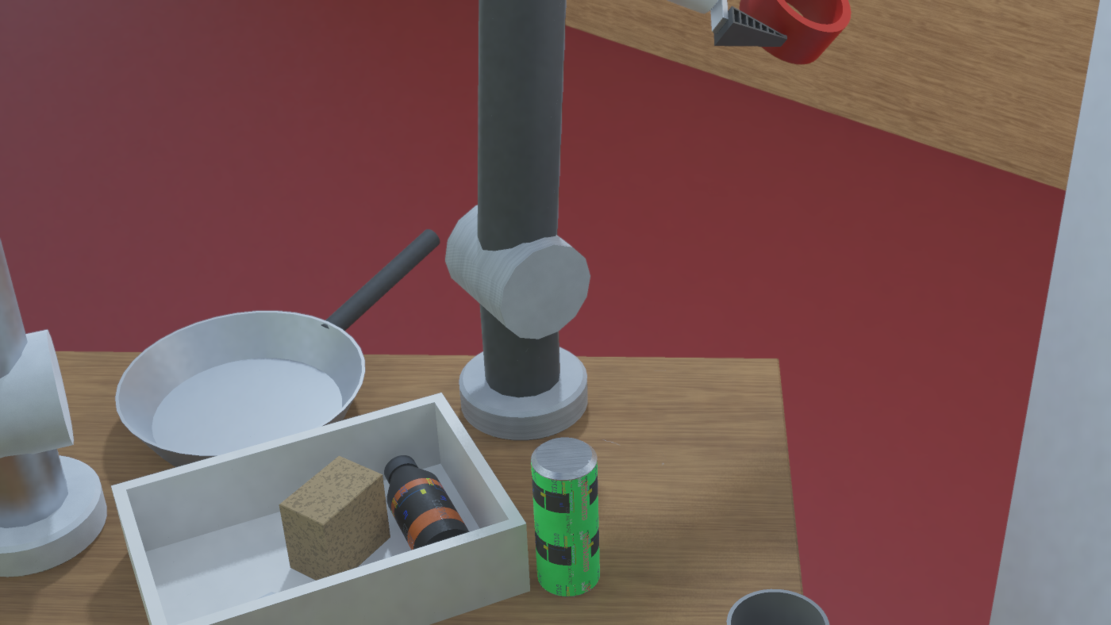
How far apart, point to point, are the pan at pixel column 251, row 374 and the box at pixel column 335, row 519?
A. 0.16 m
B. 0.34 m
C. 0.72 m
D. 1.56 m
B

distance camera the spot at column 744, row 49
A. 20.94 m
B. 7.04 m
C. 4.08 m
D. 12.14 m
C

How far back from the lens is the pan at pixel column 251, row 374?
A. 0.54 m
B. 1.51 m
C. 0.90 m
B

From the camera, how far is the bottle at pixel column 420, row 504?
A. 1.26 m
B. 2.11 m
A

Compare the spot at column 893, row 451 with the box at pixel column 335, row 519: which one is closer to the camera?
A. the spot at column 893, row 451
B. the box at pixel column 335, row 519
B

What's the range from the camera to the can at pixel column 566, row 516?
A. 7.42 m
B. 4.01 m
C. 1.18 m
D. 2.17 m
C

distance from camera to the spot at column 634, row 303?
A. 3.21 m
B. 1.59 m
A

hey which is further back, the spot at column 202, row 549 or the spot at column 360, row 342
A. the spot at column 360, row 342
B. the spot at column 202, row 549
A

